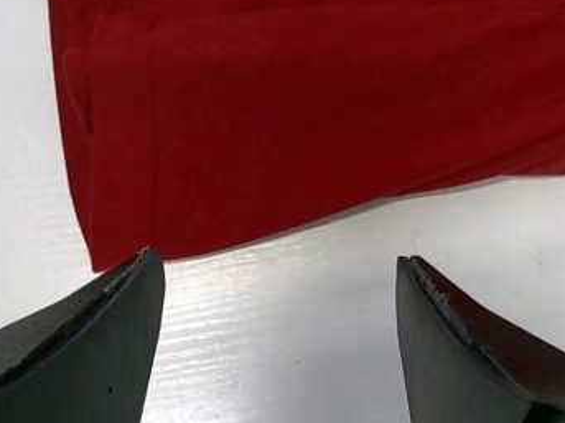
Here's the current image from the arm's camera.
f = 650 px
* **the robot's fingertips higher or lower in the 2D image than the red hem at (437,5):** Lower.
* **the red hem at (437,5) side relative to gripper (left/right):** Right.
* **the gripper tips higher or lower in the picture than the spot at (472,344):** Higher.
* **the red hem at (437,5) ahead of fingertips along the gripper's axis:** 165 mm.
